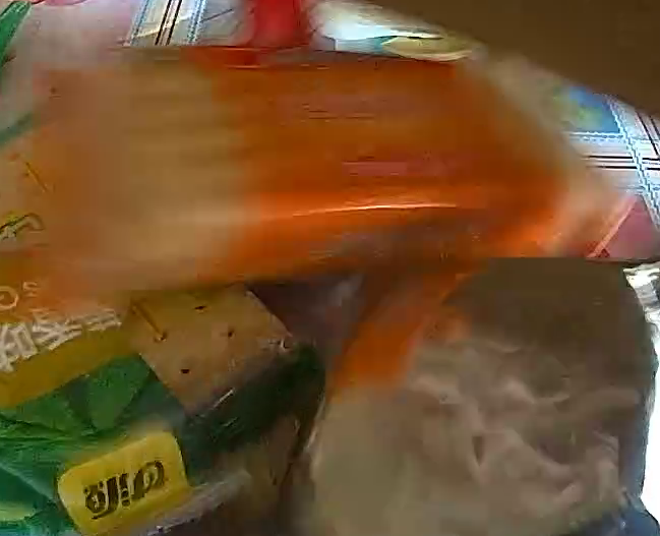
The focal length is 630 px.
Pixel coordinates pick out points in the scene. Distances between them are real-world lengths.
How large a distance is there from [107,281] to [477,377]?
63mm

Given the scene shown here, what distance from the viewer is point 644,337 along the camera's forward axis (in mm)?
90

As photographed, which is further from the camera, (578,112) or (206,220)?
(578,112)

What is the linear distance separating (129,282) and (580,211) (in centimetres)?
10.0

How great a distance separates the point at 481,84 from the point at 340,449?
9.7 centimetres

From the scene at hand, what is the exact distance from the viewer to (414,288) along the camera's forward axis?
11.3 centimetres

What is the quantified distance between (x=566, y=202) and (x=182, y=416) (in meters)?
0.093

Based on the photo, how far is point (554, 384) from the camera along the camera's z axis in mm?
90

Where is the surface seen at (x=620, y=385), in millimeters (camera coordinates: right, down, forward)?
(44, 18, 86)

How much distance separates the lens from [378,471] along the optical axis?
9.0 cm

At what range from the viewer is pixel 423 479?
3.45 inches

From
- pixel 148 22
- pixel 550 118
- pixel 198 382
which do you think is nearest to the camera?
pixel 198 382

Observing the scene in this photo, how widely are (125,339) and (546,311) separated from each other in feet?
0.232

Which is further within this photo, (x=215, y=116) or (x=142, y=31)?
(x=142, y=31)

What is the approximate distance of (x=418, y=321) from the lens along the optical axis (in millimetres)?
107

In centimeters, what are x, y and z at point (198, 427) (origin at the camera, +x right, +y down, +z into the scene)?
(-2.2, 2.7, 10.1)

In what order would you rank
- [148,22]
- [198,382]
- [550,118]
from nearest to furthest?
[198,382], [550,118], [148,22]

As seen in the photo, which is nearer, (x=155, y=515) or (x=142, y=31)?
(x=155, y=515)

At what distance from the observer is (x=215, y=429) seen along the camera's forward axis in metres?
0.105

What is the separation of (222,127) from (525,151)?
0.067 meters

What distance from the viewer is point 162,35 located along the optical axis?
188mm

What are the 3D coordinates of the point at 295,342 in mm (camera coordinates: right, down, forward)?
(-6, 13, 110)

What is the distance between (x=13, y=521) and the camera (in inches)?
3.25
